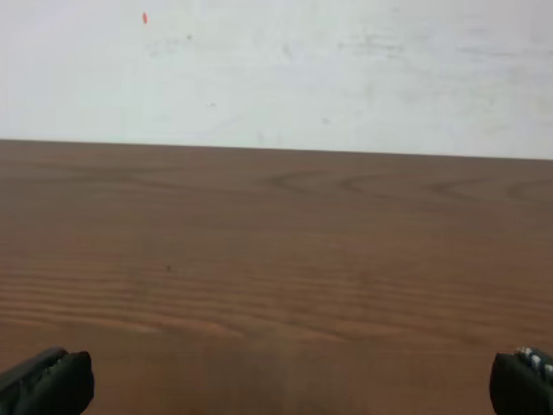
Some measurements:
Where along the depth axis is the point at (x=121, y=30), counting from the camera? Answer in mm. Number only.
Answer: 556
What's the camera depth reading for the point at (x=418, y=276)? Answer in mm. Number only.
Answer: 378
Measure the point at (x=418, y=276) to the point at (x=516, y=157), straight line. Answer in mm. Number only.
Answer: 333
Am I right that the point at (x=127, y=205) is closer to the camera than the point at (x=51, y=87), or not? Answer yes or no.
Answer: Yes
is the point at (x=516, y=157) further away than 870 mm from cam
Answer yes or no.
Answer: No
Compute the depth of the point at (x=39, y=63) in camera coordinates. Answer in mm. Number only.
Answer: 584
